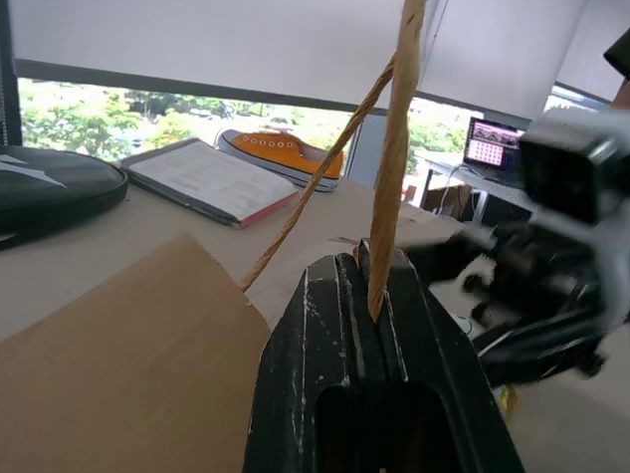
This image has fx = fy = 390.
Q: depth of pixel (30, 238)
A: Roughly 386 mm.
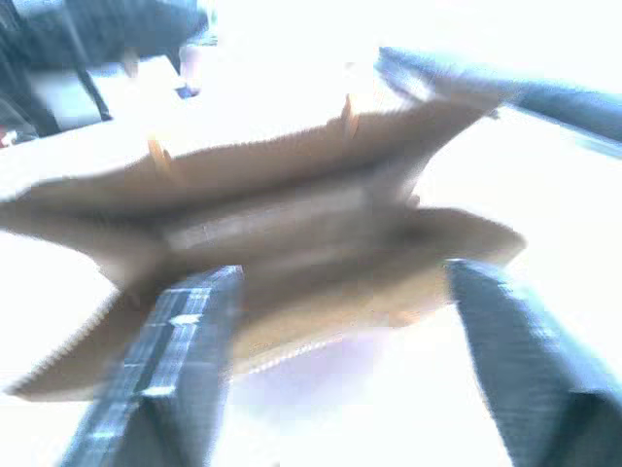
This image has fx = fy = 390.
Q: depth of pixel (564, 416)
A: Roughly 60 mm.
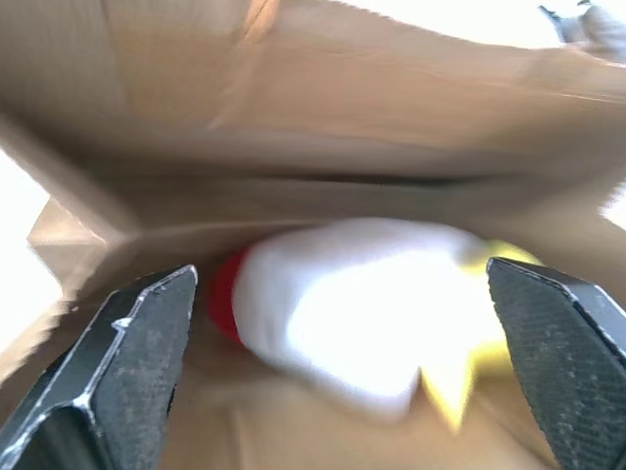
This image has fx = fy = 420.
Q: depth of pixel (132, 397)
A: Roughly 67 mm.
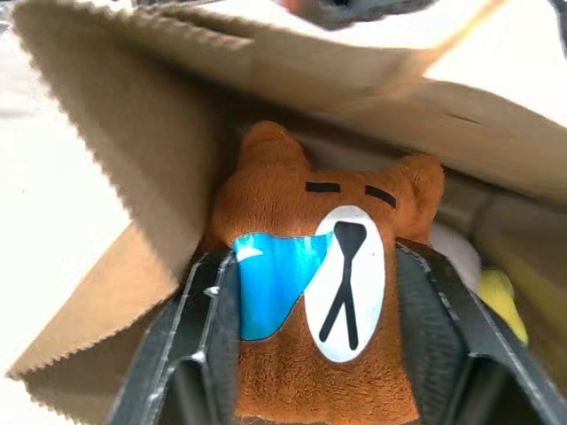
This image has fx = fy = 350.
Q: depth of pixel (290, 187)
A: Roughly 101 mm.
